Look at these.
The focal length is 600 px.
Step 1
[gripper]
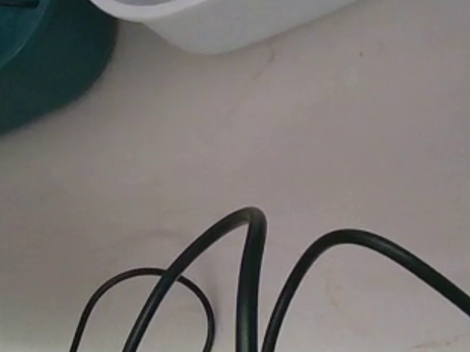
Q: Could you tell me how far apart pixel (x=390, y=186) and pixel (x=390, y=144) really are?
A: 1.9 centimeters
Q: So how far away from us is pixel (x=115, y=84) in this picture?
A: 32.8 centimeters
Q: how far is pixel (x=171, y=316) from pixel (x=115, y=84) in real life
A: 13.0 centimeters
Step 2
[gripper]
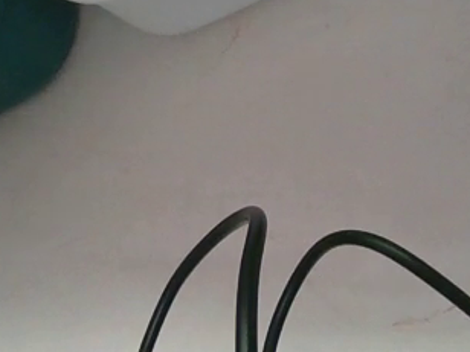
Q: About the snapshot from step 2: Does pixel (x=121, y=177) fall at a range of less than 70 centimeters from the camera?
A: yes
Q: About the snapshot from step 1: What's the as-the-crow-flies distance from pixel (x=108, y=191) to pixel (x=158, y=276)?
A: 5.5 centimeters
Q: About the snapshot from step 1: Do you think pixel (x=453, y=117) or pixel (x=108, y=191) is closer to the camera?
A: pixel (x=453, y=117)
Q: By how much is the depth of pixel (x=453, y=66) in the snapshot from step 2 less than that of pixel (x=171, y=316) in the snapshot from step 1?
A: 3.8 centimeters
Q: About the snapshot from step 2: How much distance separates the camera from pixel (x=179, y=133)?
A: 28.6 centimeters
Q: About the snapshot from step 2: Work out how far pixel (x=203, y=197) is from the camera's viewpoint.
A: 27.4 centimeters
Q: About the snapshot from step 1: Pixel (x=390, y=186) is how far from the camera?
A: 25.4 centimeters
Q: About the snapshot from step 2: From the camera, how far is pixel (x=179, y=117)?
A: 28.8 centimeters
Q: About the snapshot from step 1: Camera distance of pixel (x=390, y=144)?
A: 25.9 centimeters
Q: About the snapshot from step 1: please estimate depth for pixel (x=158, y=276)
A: 28.7 centimeters
